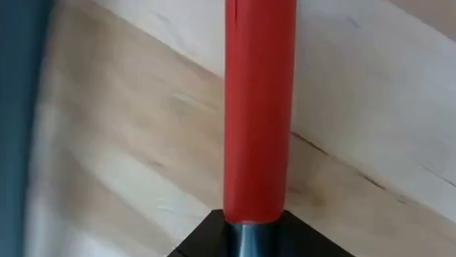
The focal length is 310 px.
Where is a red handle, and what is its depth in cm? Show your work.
Pixel: (260, 13)
Opposite edges: (226, 106), (289, 108)
Size in pixels = sqrt((289 - 226)**2 + (108 - 106)**2) = 63 px
Actual size ~ 1.8 cm
Depth = focal length * actual size / size in pixels = 310 * 1.8 / 63 = 8.9 cm
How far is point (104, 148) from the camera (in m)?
0.12
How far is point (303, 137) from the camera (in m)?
0.11
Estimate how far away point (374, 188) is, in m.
0.11
